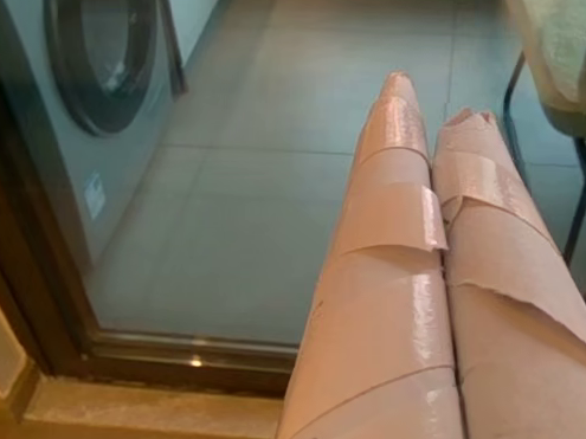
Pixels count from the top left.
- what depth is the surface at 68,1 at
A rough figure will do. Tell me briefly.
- The camera is 37 inches from the surface at 68,1.
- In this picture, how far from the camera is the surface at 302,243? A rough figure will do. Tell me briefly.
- The surface at 302,243 sits about 45 inches away.
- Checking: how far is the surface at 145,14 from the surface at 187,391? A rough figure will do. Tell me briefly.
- I'd say 28 inches.
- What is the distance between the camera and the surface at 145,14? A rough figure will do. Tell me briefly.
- Approximately 36 inches.
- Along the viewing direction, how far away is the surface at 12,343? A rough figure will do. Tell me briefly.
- I'd estimate 53 inches.
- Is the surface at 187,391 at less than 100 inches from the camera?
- Yes
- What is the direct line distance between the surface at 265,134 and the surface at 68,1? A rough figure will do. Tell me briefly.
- Looks like 11 inches.
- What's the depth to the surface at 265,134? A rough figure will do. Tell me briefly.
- The surface at 265,134 sits about 40 inches away.
